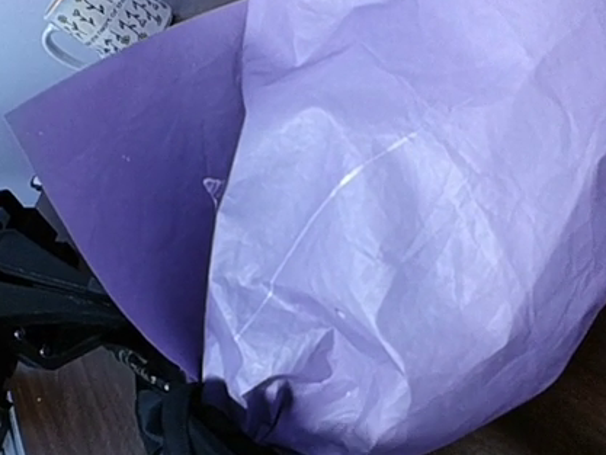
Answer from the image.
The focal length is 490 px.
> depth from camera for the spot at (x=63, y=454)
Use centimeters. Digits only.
31.1
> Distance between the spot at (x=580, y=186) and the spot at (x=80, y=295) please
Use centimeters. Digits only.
18.7
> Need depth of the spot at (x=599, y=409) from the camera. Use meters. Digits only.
0.123
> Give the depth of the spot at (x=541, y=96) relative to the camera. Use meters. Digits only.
0.088
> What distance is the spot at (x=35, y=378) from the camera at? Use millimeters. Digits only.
389
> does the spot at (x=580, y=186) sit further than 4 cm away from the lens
yep
